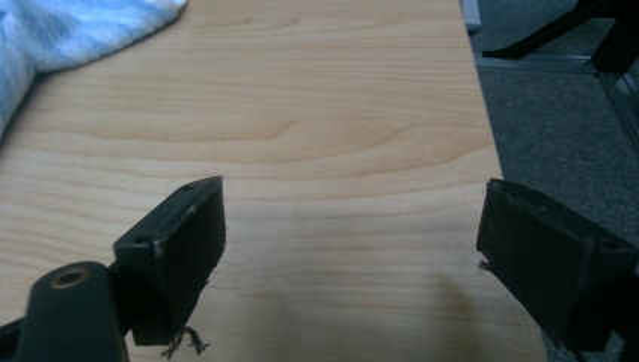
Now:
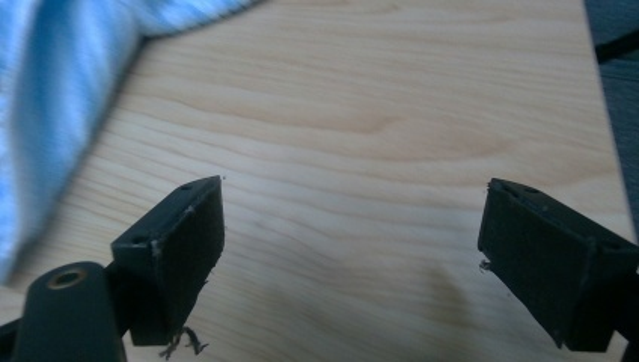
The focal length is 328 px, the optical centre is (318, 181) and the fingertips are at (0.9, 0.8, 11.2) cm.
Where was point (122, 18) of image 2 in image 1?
[6, 53]
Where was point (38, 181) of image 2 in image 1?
out of view
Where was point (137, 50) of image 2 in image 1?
[31, 86]
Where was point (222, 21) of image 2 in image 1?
[125, 50]
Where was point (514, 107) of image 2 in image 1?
[404, 99]
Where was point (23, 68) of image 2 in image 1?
out of view
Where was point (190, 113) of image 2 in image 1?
[91, 143]
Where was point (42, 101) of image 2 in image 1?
out of view
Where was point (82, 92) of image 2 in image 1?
out of view
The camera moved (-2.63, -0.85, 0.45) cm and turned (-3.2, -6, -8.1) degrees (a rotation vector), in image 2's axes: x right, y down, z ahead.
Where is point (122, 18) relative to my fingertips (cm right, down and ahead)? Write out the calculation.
Match in image 1: (6, 53)
Lens distortion: small
With the camera's turn undone = (6, 53) rotated by (3.2, 6, 8.1) degrees = (79, 5)
Shift in x = 79 - 122 = -43 px
Pixels from centre = 79 - 318 = -239 px
Depth = (focal length * move right - pixels from centre * move ahead) / shift = (328 * (-2.63) - (-239) * 0.45) / (-43) = (-862.64 - (-107.55)) / (-43) = -755.09 / (-43) = 17.6 cm
Right of the camera = (x - centre x) * depth / focal length = (122 - 318) * 17.6 / 328 = -10.5 cm
Down from the camera = (y - centre y) * depth / focal length = (18 - 181) * 17.6 / 328 = -8.7 cm
Offset = (right, down, depth) - fingertips = (-10.5, -8.7, 17.6) - (0.9, 0.8, 11.2) = (-11.4, -9.5, 6.4) cm
Would closing now pinch that exact spot? no
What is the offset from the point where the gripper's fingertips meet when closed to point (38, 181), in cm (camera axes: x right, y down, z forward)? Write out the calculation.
Match in image 1: out of view, so can't triangulate
Depth by eye ~ 13.7 cm
Right of the camera = (x - centre x) * depth / focal length = (38 - 318) * 13.7 / 328 = -11.7 cm
Down from the camera = (y - centre y) * depth / focal length = (181 - 181) * 13.7 / 328 = 0.0 cm
Offset = (right, down, depth) - fingertips = (-11.7, 0.0, 13.7) - (0.9, 0.8, 11.2) = (-12.6, -0.8, 2.5) cm
Would closing now pinch that exact spot? no
